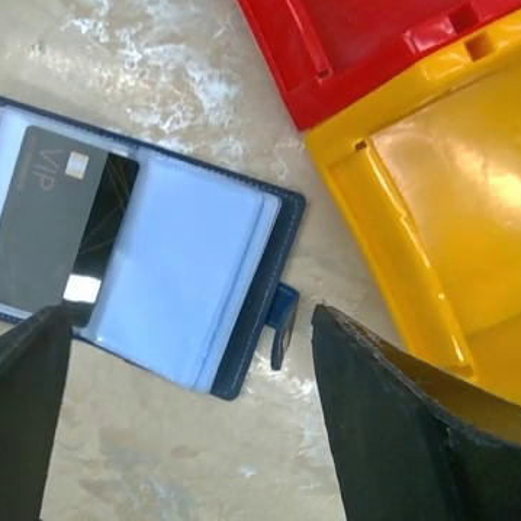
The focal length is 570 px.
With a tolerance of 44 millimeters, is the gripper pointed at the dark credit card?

No.

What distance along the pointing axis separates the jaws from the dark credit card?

108 millimeters.

